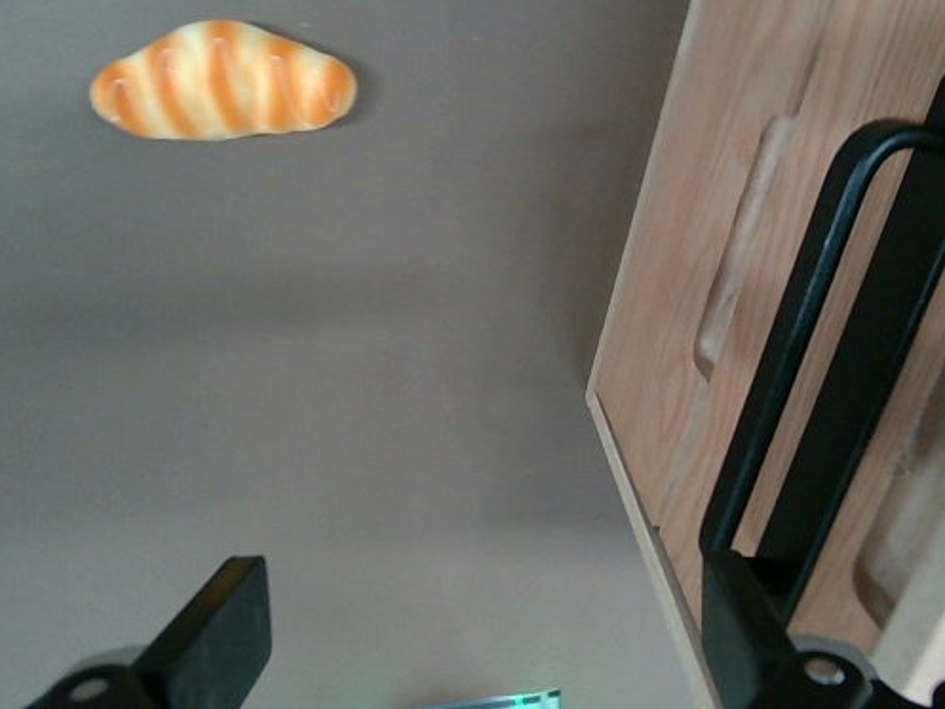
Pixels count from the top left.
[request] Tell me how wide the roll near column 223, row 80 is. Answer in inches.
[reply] 2.5
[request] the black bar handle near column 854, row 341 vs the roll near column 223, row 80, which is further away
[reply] roll
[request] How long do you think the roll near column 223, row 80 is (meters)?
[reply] 0.136
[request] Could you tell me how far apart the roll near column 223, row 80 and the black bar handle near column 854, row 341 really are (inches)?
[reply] 13.1
